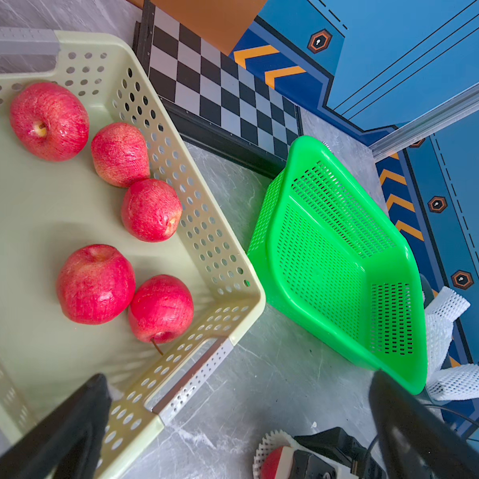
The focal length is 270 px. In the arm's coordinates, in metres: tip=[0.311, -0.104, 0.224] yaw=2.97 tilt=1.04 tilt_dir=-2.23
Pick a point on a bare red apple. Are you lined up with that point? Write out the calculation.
Bare red apple: pixel (160, 315)
Where the gripper would land if lowered straight down: (101, 369)
Error right in the picture: about 0.029 m
Error up in the picture: about 0.043 m
Picture right, in the arm's axes = (cos(yaw), sin(yaw)) = (cos(2.97), sin(2.97)) = (-0.985, 0.171)
Picture up, in the arm's axes = (-sin(yaw), cos(yaw)) = (-0.171, -0.985)
Move = error right * picture right + error up * picture up = 0.029 * (-0.985, 0.171) + 0.043 * (-0.171, -0.985) = (-0.036, -0.037) m
Goal = tip + move = (0.311, -0.104) + (-0.036, -0.037) = (0.275, -0.141) m
Distance to move = sqrt((-0.036)^2 + (-0.037)^2) = 0.052 m
Lined up (within 0.02 m)? 0.052 >= 0.02, so no
